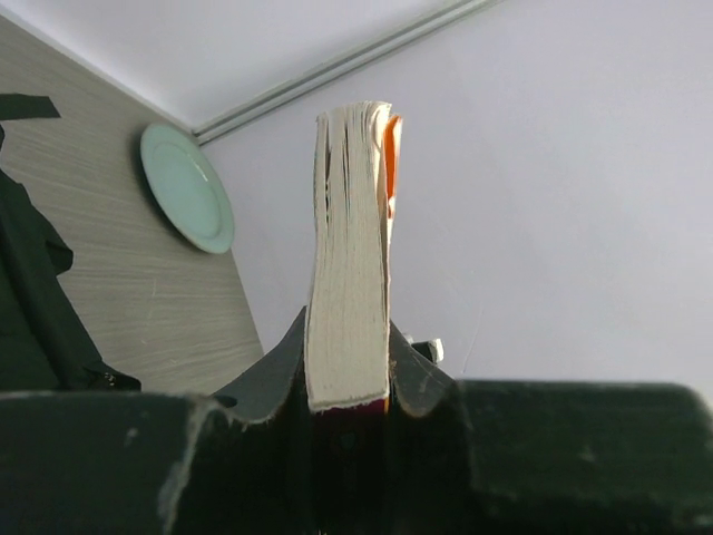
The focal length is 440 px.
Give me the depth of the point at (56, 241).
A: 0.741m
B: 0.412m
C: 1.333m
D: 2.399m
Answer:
B: 0.412m
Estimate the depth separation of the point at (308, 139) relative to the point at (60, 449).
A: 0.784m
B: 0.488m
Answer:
A: 0.784m
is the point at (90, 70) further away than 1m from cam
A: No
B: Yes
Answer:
A: No
